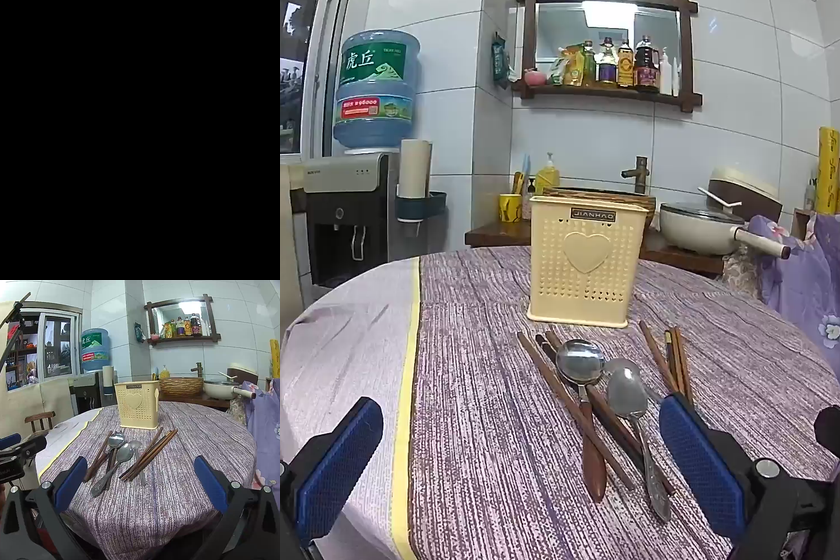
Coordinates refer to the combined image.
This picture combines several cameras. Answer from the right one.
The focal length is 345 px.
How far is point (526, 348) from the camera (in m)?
0.372
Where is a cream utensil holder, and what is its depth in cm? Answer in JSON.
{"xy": [585, 258], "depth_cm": 41.0}
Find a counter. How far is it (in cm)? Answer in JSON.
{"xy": [497, 485], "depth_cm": 20.1}
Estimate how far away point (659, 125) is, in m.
1.186
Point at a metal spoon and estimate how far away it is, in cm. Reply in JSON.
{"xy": [628, 400], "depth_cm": 27.8}
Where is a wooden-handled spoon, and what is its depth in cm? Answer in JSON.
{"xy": [579, 364], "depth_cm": 30.7}
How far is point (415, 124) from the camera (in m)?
1.033
